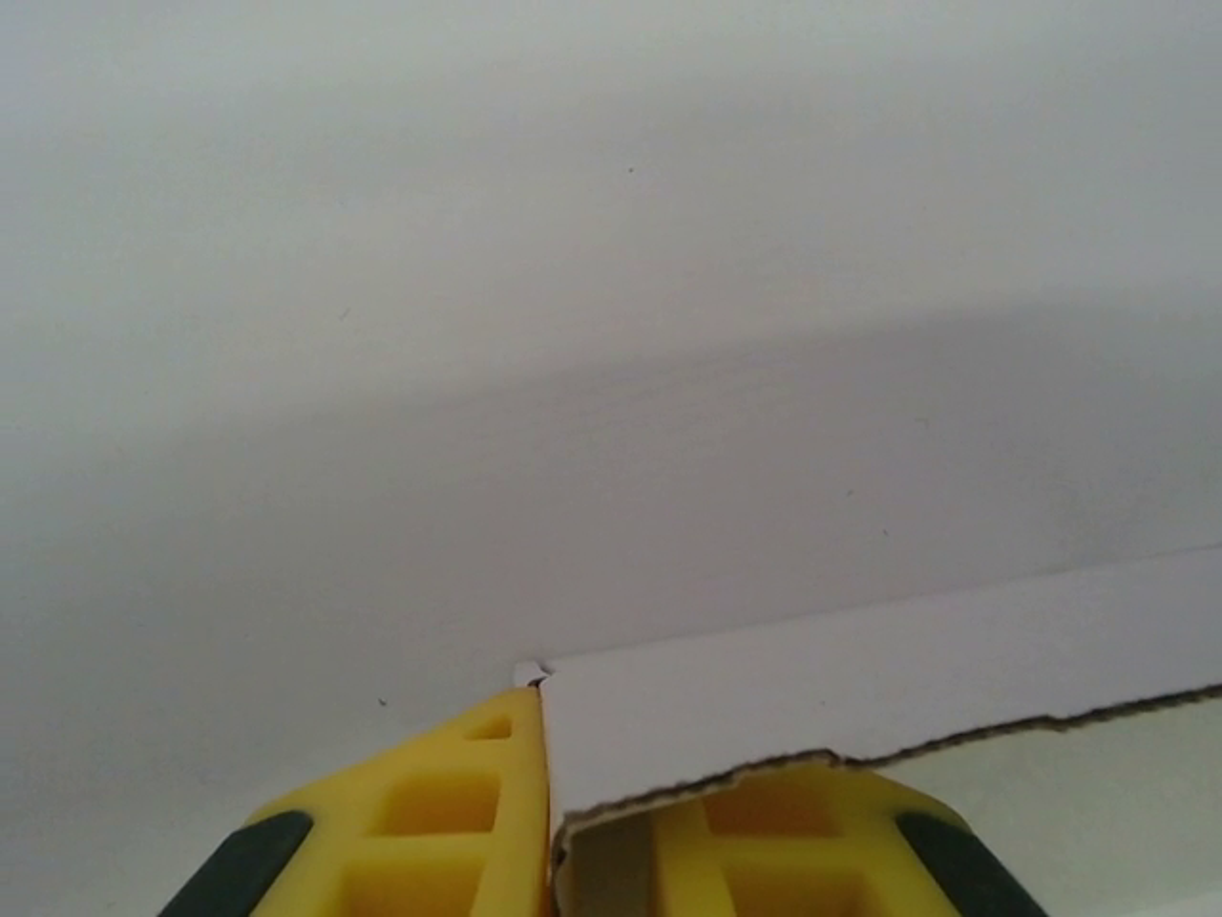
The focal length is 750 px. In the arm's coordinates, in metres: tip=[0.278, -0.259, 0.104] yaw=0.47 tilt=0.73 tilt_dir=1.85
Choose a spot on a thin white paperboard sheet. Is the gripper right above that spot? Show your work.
Thin white paperboard sheet: pixel (638, 746)
Spot straight below the gripper: (558, 695)
Offset right in the image ≈ -0.002 m
Offset up in the image ≈ 0.002 m
Image right, in the arm's axes = (cos(yaw), sin(yaw)) = (cos(0.47), sin(0.47)) = (0.892, 0.453)
Image up, in the arm's axes = (-sin(yaw), cos(yaw)) = (-0.453, 0.892)
Move = offset right · image right + offset up · image up = -0.002 · (0.892, 0.453) + 0.002 · (-0.453, 0.892) = (-0.003, 0.001) m
New position = tip + move = (0.278, -0.259) + (-0.003, 0.001) = (0.275, -0.258) m
Length of the move = √((-0.003)² + 0.001²) = 0.003 m
Lined up (within 0.02 m)? 0.003 < 0.02, so yes
